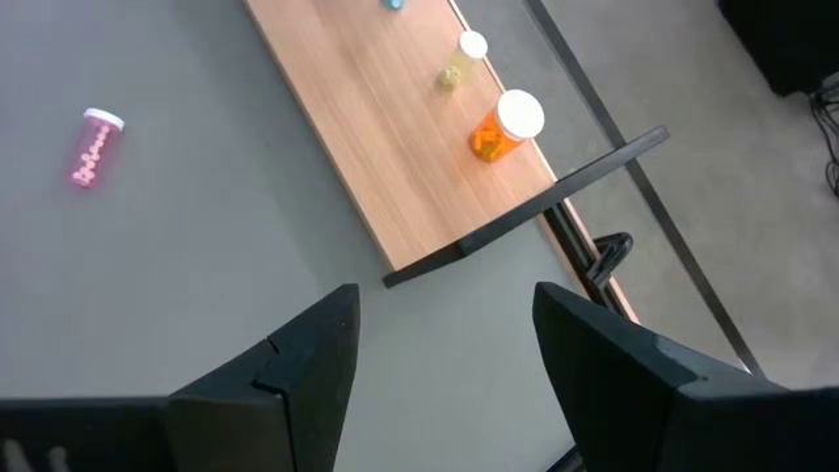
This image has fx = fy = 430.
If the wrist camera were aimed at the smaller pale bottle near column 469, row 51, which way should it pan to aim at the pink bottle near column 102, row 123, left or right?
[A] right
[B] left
[B]
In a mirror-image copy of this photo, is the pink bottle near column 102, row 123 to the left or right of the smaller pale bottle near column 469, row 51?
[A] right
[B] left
[A]
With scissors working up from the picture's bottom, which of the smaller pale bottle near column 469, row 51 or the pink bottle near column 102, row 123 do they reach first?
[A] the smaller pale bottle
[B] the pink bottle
[B]
